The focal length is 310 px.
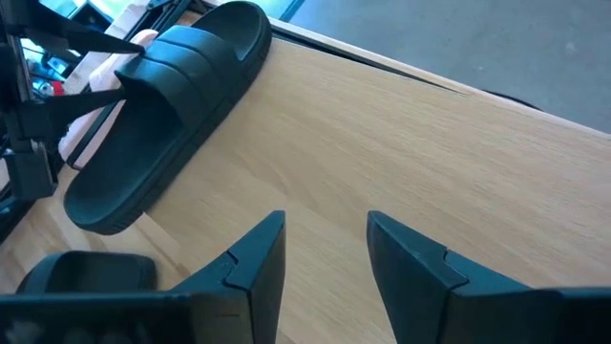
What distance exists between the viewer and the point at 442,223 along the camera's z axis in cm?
18.3

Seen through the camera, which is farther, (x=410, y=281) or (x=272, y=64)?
(x=272, y=64)

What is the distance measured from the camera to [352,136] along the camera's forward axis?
0.733 ft

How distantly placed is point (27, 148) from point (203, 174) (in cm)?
11.8

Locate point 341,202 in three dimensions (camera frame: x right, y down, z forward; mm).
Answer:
(25, 20, 210)

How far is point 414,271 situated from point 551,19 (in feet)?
5.219

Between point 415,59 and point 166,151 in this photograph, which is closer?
point 166,151

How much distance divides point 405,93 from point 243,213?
5.79 inches

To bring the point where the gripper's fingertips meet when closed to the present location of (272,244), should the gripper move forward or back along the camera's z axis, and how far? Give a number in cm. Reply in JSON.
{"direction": "back", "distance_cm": 3.3}

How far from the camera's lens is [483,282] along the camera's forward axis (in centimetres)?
6.1

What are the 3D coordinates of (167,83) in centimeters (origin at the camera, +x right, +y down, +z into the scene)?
(-10.4, -6.7, 23.4)

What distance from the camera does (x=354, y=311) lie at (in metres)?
0.184

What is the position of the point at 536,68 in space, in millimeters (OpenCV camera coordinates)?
(872, -389, 1152)

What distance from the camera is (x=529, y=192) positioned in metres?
0.173

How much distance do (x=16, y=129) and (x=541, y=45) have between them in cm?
153.7

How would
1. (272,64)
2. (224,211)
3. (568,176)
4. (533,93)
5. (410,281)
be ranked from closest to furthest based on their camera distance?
(410,281) → (568,176) → (224,211) → (272,64) → (533,93)

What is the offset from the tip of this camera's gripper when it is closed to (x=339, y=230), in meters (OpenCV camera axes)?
(0.013, 0.020, 0.095)

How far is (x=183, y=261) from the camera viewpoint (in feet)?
1.359

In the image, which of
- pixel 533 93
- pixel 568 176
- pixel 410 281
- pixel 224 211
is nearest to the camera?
pixel 410 281

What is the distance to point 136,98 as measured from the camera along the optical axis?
0.279 meters

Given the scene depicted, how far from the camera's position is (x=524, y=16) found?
123.8 centimetres

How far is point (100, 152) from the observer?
0.275 metres

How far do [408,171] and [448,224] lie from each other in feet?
0.132

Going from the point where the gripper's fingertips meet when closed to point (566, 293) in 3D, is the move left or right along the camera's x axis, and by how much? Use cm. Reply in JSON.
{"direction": "right", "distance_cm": 2.2}

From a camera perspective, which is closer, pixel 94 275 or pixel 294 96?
pixel 294 96

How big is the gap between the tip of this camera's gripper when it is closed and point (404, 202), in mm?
101

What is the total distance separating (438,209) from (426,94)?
0.267ft
